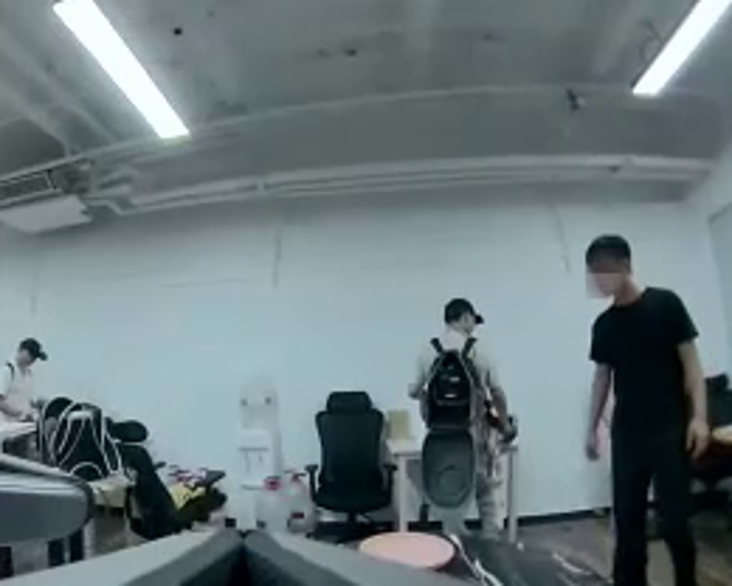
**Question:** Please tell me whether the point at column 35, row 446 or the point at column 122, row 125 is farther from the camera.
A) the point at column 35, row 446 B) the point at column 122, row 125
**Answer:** B)

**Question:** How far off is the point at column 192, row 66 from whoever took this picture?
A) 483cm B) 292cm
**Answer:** B)

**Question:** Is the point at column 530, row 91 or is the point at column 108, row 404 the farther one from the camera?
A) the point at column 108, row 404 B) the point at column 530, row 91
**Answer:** A)

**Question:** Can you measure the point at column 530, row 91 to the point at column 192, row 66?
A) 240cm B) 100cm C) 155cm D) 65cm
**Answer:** A)

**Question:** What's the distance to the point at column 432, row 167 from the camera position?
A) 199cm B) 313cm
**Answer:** B)

